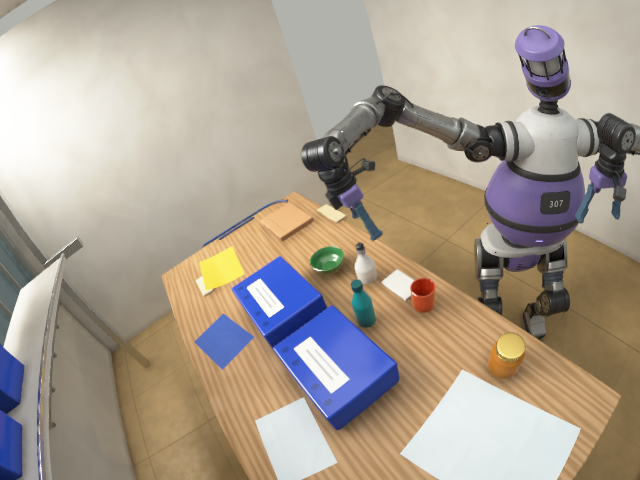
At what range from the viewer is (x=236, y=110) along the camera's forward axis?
6.895ft

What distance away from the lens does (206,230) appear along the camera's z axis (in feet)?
7.732

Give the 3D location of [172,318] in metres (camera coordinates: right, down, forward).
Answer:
(-1.198, 0.638, 2.369)

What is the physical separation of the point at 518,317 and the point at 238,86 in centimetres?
234.2

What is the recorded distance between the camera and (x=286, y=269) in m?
1.100

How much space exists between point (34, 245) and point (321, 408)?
1.741 metres

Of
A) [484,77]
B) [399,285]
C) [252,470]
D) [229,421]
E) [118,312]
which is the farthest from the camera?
[118,312]

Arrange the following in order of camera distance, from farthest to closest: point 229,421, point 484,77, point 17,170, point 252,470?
point 484,77
point 17,170
point 229,421
point 252,470

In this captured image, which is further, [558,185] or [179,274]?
[179,274]

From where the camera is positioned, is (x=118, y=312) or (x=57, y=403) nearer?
(x=57, y=403)

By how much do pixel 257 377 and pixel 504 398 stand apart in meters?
0.714

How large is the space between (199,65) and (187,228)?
117.7 centimetres

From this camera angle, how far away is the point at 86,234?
5.950ft

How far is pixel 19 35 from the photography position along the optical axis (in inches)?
40.24

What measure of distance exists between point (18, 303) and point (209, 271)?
946 mm

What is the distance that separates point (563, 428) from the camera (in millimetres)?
529

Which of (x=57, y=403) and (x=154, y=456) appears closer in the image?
(x=57, y=403)

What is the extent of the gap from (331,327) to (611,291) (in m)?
1.894

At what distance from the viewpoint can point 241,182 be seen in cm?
236.4

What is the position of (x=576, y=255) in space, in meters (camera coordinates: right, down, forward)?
(1.766, 0.107, 1.718)

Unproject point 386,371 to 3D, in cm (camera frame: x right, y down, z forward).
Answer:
(16.0, 31.7, 72.0)

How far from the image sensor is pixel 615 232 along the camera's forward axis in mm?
1562

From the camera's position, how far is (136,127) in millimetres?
1757
